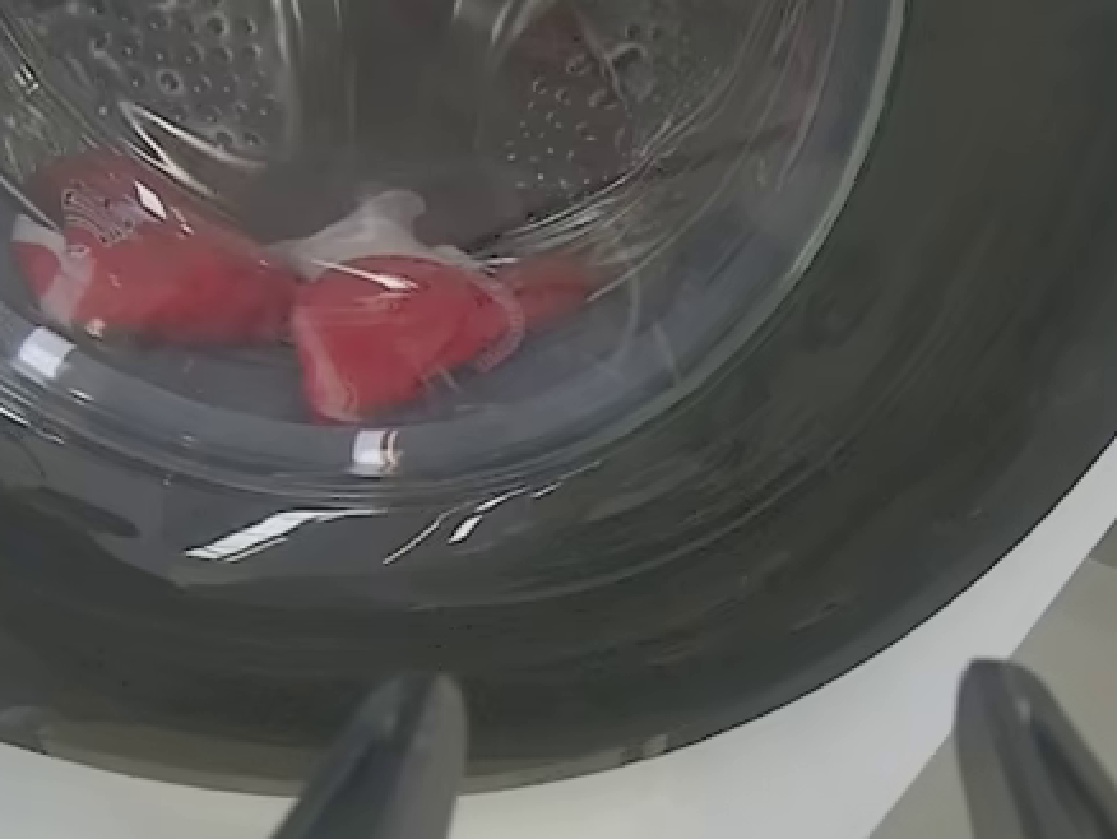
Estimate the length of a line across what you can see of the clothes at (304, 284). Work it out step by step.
Real size ≈ 16.7 cm
Opposite edges: (31, 189), (508, 355)
Apparent size = √((508 − 31)² + (355 − 189)²) = 505 px
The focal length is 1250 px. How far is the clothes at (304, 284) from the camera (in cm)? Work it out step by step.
Distance from the camera = focal length × real size / apparent size = 1250 × 16.7 / 505 = 41.3 cm
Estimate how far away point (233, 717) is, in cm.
40.0
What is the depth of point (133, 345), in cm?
41.2
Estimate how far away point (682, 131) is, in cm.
39.7
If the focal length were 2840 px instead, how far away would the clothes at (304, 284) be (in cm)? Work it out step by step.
Distance from the camera = focal length × real size / apparent size = 2840 × 16.7 / 505 = 93.9 cm
